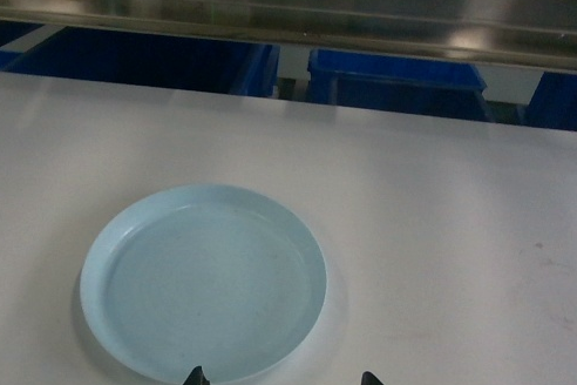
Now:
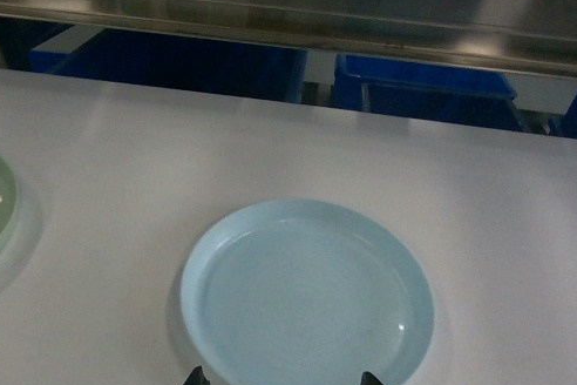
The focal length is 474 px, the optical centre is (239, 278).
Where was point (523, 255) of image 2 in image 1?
[433, 236]
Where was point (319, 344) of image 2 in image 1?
[215, 323]
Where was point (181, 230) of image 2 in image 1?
[96, 216]
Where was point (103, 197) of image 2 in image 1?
[25, 186]
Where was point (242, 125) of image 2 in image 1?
[171, 115]
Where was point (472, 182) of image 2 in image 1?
[392, 166]
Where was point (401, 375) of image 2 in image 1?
[290, 349]
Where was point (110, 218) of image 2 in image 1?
[29, 206]
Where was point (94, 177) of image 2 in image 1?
[19, 167]
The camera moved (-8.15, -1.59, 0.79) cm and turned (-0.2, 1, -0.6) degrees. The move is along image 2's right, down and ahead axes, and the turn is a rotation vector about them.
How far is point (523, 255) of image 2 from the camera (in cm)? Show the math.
Match in image 1: (433, 236)
Lens distortion: small
Corrected for the turn = (433, 236) rotated by (0.2, -1, 0.6) degrees = (424, 237)
Parallax in x = 424 - 523 = -99 px
Pixels from centre = 424 - 239 = 185 px
Depth = (focal length × move right - pixels from centre × move ahead) / parallax = (474 × (-8.15) - 185 × 0.79) / (-99) = (-3863.1 - 146.15) / (-99) = -4009.25 / (-99) = 40.5 cm
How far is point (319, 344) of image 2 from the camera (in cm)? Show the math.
Match in image 1: (215, 323)
Lens distortion: small
Corrected for the turn = (215, 323) rotated by (0.2, -1, 0.6) degrees = (206, 321)
Parallax in x = 206 - 319 = -113 px
Pixels from centre = 206 - 239 = -33 px
Depth = (focal length × move right - pixels from centre × move ahead) / parallax = (474 × (-8.15) - (-33) × 0.79) / (-113) = (-3863.1 - (-26.07)) / (-113) = -3837.03 / (-113) = 34.0 cm
